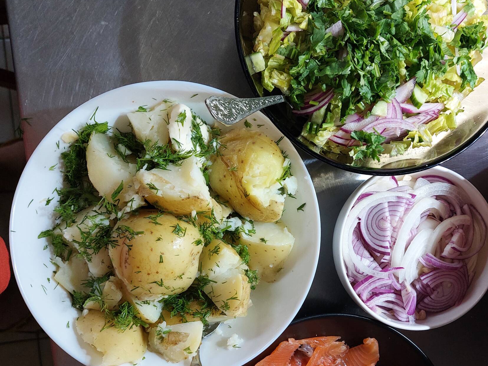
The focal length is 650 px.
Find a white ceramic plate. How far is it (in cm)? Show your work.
Pixel: (60, 302)
Opposite edges: (16, 193), (302, 300)
Size in the image = sqrt((302 - 16)^2 + (300 - 193)^2) = 305 px
Actual size: about 24.3 cm
Distance = focal length * actual size / size in the image = 650 * 24.3 / 305 = 51.8 cm
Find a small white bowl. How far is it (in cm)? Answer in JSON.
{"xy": [480, 267], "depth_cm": 60.1}
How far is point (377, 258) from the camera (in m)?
0.60
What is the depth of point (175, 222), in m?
0.48
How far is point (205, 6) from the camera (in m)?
0.59
